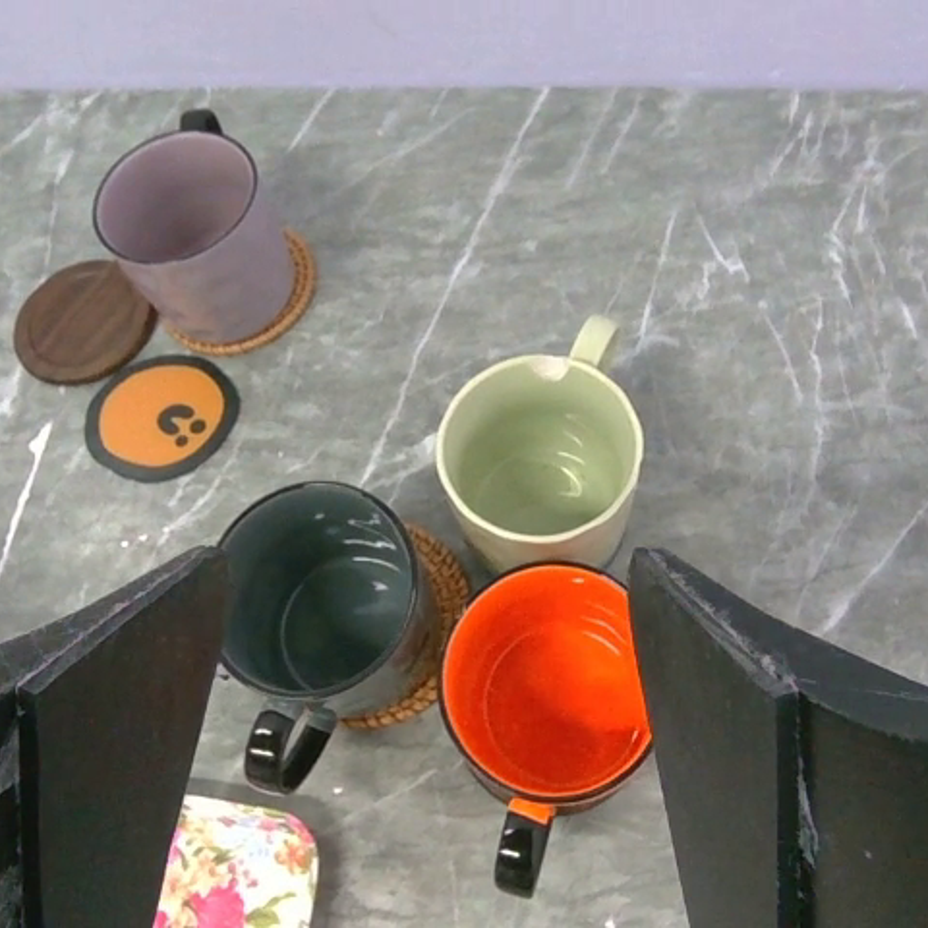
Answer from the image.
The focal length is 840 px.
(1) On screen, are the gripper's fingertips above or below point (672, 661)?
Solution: Above
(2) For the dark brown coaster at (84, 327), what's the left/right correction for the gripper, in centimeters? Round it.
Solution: 23 cm to the left
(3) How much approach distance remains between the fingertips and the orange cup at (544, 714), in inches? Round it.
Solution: About 3 in
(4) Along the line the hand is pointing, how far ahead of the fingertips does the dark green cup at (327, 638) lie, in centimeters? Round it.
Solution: About 11 cm
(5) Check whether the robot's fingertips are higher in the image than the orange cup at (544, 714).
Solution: Yes
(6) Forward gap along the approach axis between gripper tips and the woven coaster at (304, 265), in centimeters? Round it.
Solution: About 34 cm
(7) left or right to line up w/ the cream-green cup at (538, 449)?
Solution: Right
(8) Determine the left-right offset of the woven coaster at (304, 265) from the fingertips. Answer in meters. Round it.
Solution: 0.09 m to the left
